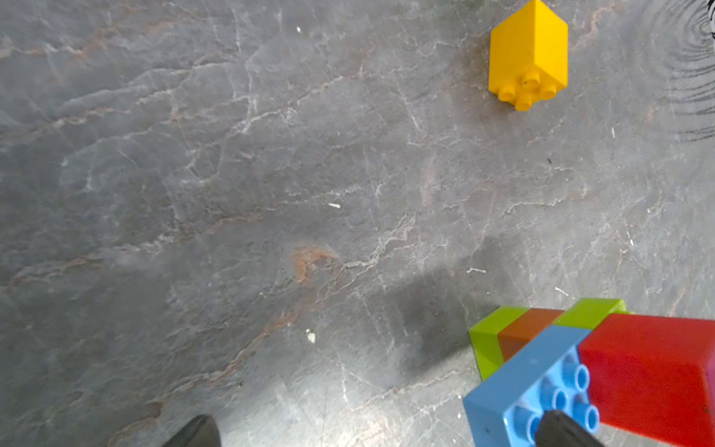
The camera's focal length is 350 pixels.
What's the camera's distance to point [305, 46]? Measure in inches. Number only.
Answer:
6
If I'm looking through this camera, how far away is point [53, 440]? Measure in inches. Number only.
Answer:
4
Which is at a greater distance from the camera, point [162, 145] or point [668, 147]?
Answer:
point [668, 147]
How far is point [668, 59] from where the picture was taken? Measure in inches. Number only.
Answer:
15
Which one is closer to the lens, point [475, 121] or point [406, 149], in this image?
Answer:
point [406, 149]
